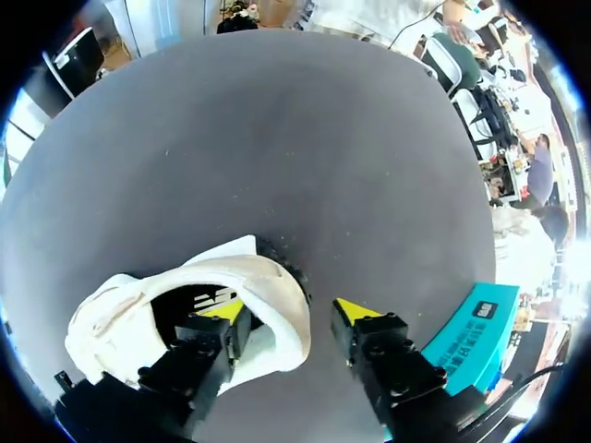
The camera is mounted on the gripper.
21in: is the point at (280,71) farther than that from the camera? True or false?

False

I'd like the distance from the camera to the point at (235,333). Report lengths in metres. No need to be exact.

0.08m

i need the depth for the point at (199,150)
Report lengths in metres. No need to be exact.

0.18m

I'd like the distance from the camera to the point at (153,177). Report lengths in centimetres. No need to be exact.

16cm

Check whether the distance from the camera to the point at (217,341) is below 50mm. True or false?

False

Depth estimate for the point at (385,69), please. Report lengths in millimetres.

279mm

